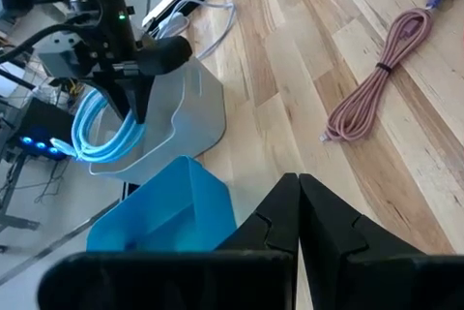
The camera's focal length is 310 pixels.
Aligning the claw with the teal plastic bin at (173, 217) in the gripper frame takes 5.7 inches left and 7.2 inches down.
From the fingertips, the distance to the white bin at (185, 121) comes to 11.6 inches.
Measured along the approach axis, the fingertips are short of the teal plastic bin at (173, 217) by 10.1 inches.
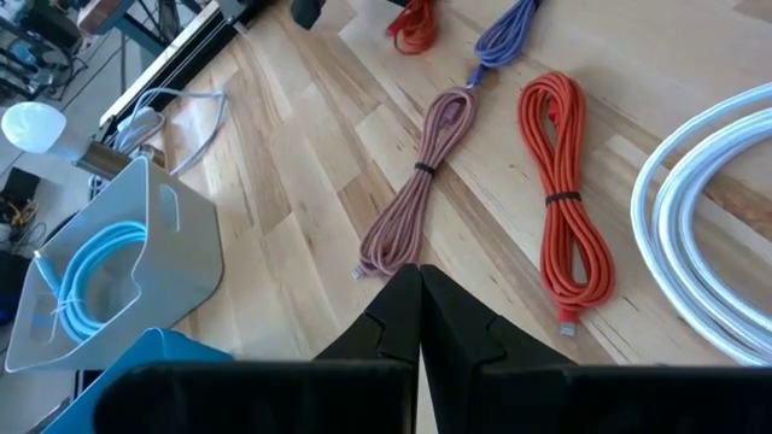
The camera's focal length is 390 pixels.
Aligning the claw with the teal plastic bin at (162, 345) in the gripper frame takes 7.1 inches left and 5.2 inches down.
From the fingertips, the distance to the white bin at (157, 279) comes to 11.5 inches.
Measured along the approach axis, the fingertips are short of the teal plastic bin at (162, 345) by 5.6 inches.
